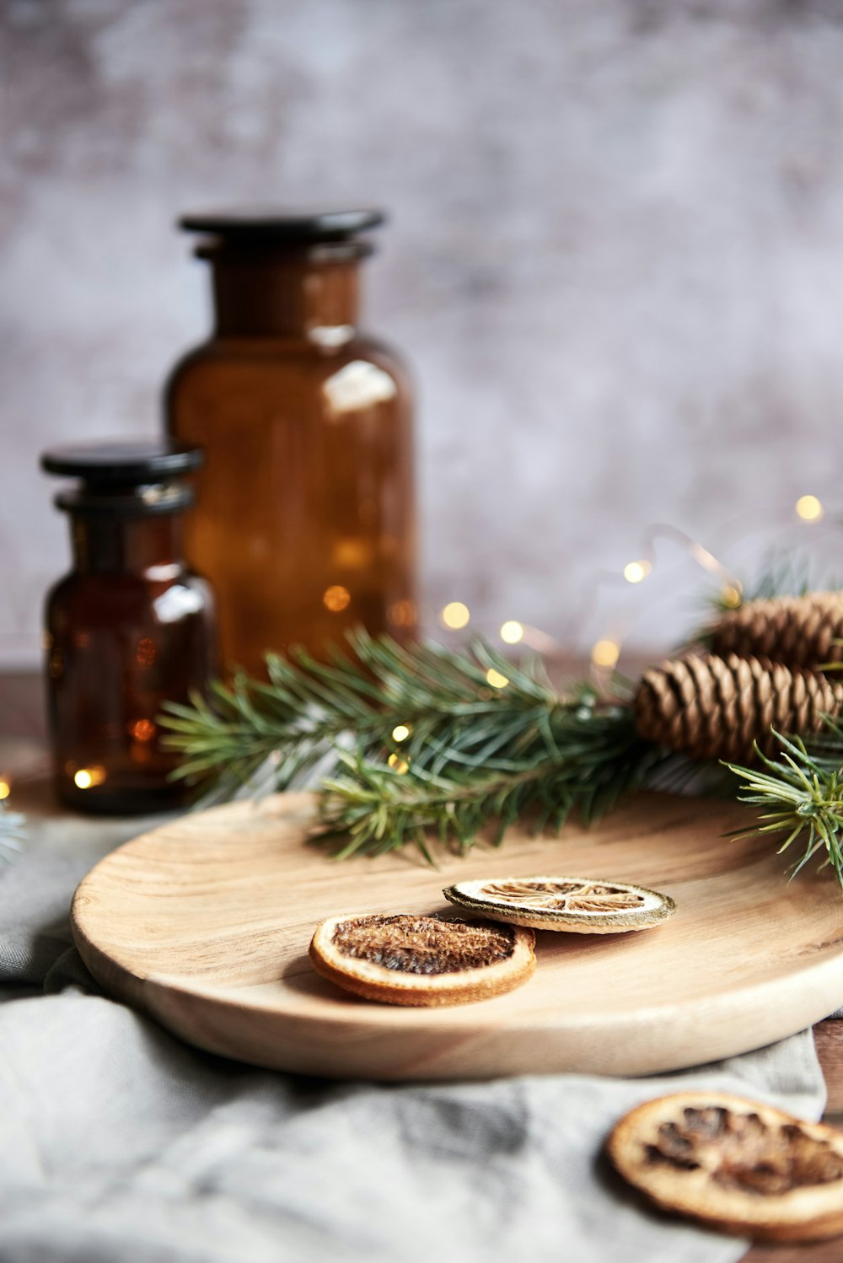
The dried citrus slice on tray at pixel 563,902 nearer to the lens than the jar lid at pixel 281,223? Yes or no? Answer: yes
When you look at this photo, can you tell me which of the two, pixel 840,369 or the glass bottle neck at pixel 286,296, is positioned farther away from the camera that took it? Answer: pixel 840,369
Which is closer to where the photo was taken from, pixel 293,949 or the evergreen sprig at pixel 438,749? Answer: pixel 293,949
Depth ordering question: the amber glass jar at pixel 296,443 in front of pixel 786,400 relative to the camera? Yes or no? Answer: yes
What's the depth to pixel 416,1009? Report lengths in inches. Answer: 18.4 inches
